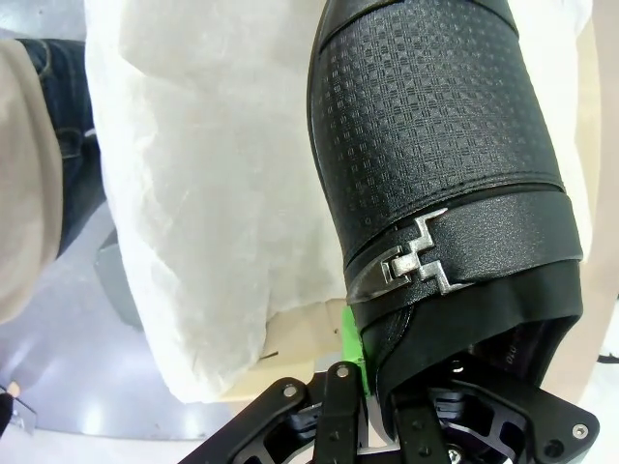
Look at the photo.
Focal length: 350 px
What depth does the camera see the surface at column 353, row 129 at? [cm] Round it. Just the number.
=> 11
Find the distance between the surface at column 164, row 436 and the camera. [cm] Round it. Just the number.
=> 157
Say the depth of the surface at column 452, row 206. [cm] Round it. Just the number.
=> 9
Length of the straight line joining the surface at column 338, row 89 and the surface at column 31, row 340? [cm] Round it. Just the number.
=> 193
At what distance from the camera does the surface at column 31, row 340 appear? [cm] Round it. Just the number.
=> 130
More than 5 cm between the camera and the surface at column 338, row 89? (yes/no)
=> Yes.
